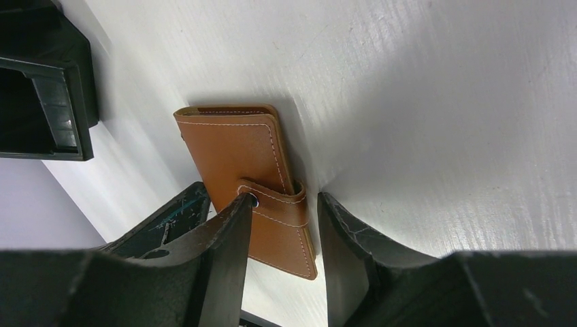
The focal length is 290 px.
Query: What's the z-distance of the point at <245, 112> from the camera? (in inches)
Result: 5.8 inches.
Query: distance from the point at <152, 13> to the point at <245, 112>? (in inches)
Result: 3.0 inches.
Query: Could you tell me how far apart the point at <422, 158> and the point at <37, 36> really are? (in inches)
Result: 9.4 inches.
